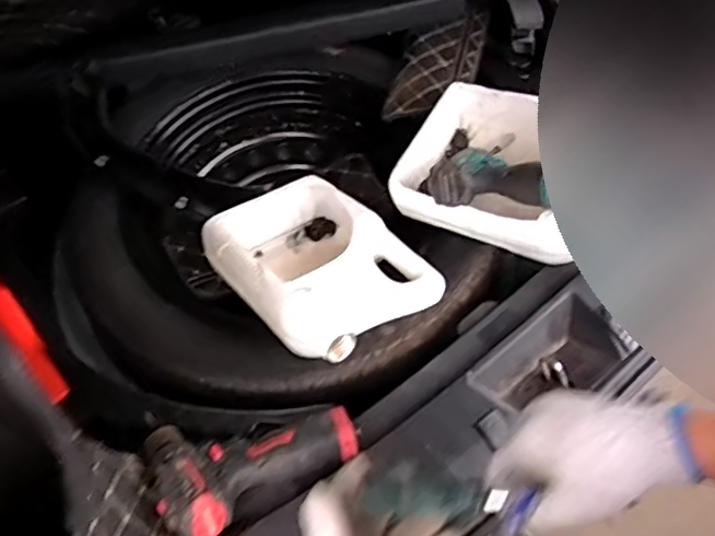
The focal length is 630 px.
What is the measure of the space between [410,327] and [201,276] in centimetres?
32.0

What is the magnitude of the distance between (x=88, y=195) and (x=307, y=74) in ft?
1.327

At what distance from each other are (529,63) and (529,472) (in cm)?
79.2

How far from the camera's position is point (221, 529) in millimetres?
617

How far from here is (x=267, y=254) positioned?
0.963 m

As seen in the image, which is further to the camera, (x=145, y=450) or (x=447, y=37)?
(x=447, y=37)

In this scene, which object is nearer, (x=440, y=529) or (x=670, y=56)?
(x=440, y=529)

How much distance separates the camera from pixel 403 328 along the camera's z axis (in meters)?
0.826

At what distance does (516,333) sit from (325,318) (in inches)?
8.82

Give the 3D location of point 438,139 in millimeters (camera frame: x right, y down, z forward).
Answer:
(120, -189, 934)

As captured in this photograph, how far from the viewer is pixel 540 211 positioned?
2.462ft

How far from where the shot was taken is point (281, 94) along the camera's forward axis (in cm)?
108.4

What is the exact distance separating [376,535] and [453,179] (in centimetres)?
45.5

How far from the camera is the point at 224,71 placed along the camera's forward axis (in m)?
1.103

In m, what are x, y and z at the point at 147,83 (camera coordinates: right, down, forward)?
(-0.395, -0.346, 1.191)

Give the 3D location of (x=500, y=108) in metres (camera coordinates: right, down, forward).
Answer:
(0.216, -0.241, 0.961)

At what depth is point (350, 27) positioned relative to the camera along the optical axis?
1.069 meters

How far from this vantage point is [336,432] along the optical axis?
662mm

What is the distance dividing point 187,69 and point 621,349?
0.871 m

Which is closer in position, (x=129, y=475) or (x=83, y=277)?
(x=129, y=475)

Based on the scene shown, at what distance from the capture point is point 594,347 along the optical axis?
29.09 inches

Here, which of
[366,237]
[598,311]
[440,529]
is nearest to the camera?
[440,529]

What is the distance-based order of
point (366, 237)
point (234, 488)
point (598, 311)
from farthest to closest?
point (366, 237) → point (598, 311) → point (234, 488)
